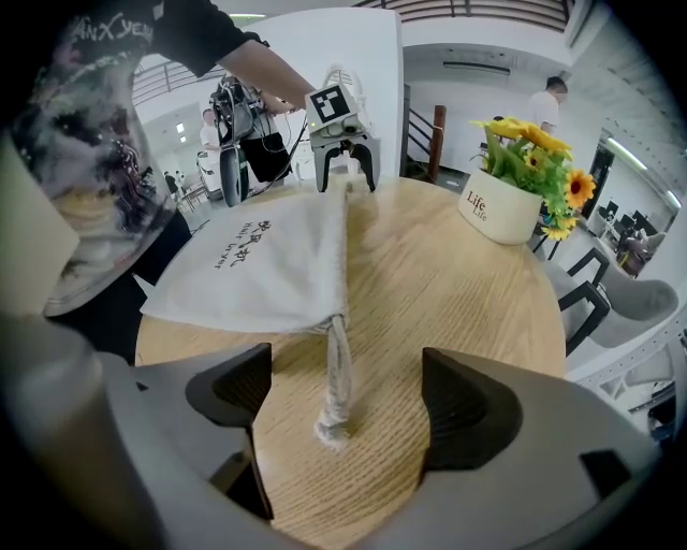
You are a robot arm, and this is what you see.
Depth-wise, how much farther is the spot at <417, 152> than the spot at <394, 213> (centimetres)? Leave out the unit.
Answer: 272.5
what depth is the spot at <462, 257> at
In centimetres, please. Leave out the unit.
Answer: 16.1
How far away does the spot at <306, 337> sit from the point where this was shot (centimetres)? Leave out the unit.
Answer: 11.3
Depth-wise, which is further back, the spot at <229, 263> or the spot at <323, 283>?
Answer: spot at <229, 263>
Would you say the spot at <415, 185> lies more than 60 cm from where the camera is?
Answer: no
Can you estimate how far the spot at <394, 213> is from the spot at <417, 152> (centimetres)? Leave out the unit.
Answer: 395.9
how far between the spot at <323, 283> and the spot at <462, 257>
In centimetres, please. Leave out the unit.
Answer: 15.3
